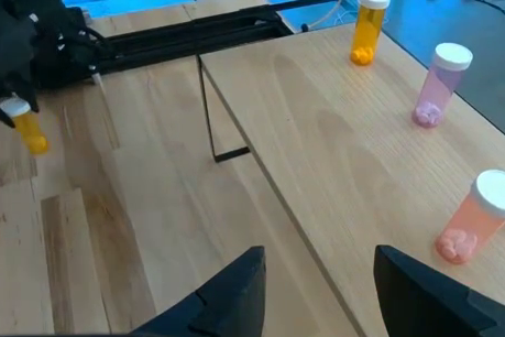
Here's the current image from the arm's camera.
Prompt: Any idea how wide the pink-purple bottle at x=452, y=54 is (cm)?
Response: 2.2 cm

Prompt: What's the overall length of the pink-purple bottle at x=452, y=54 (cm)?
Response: 6.5 cm

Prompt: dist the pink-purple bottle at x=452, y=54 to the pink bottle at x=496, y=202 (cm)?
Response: 13.1 cm

